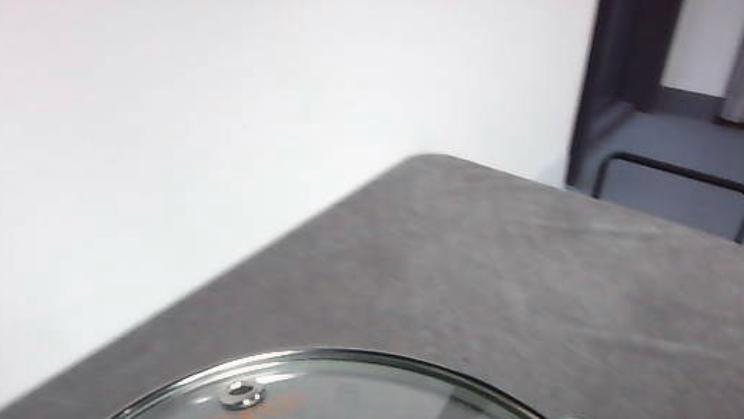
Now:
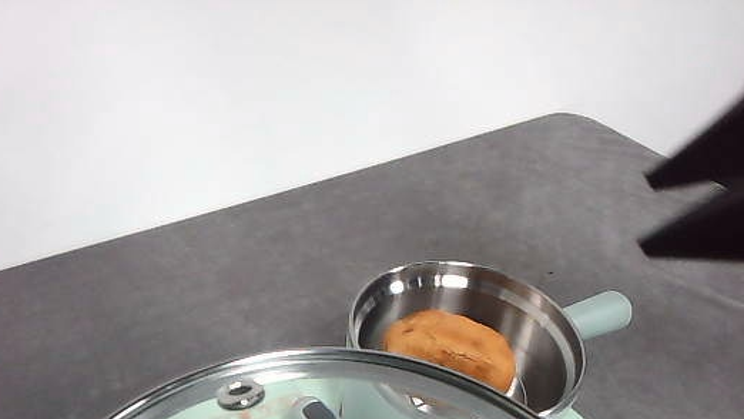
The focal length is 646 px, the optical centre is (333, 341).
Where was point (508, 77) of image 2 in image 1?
[352, 134]
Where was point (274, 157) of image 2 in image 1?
[98, 299]
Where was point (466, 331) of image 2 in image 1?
out of view
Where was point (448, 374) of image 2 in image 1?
moved
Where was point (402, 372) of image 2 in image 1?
moved
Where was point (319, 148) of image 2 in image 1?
[155, 271]
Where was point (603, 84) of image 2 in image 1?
[450, 115]
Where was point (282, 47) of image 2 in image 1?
[70, 171]
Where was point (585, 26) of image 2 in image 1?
[419, 61]
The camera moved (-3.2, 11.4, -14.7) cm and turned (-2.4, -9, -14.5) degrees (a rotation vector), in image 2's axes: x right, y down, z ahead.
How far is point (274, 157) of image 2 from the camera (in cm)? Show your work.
In image 1: (98, 299)
Lens distortion: small
With the camera's turn undone = (98, 299) rotated by (2.4, 9, 14.5) degrees = (226, 231)
Parallax in y = 231 - 157 = 74 px
Pixels from centre = 231 - 341 = -110 px
Depth = (focal length × move down - pixels from centre × move ahead) / parallax = (646 × 11.4 - (-110) × (-14.7)) / 74 = (7364.4 - 1617) / 74 = 5747.4 / 74 = 77.7 cm
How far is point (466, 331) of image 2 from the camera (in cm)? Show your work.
In image 1: out of view, so can't triangulate
Depth by eye ≈ 44.4 cm
